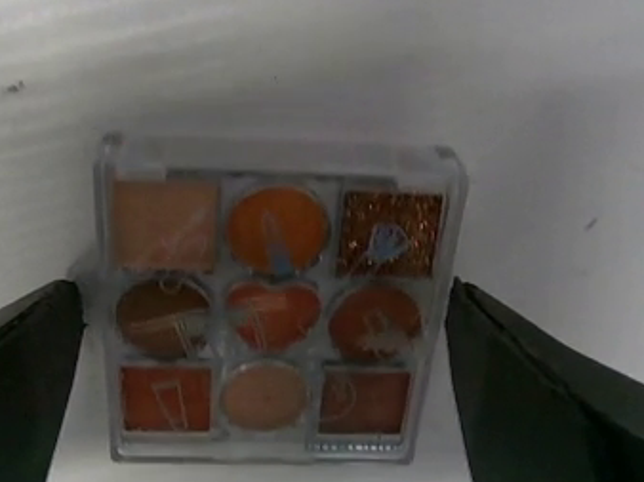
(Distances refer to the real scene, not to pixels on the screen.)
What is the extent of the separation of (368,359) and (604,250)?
0.176ft

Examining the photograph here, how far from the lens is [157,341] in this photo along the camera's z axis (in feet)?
0.49

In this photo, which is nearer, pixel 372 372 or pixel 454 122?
pixel 454 122

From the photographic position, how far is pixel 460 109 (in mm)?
136

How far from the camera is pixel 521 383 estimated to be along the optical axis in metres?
0.10

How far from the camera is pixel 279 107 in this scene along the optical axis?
132 millimetres

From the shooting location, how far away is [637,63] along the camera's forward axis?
5.36 inches

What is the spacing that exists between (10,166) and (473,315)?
8.7 cm

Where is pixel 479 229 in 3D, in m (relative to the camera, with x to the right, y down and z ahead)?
(0.031, -0.002, 0.148)

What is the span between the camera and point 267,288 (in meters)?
0.14

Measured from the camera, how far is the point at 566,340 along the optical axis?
167 millimetres

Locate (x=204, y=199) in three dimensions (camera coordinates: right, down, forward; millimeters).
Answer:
(-21, -8, 135)

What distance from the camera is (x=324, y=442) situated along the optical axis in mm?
167

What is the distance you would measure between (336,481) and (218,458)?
0.104 feet

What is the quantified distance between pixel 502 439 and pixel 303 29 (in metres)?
0.07

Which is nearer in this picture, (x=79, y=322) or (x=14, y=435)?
(x=14, y=435)

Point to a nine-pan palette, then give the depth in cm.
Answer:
(273,301), 14.6 cm
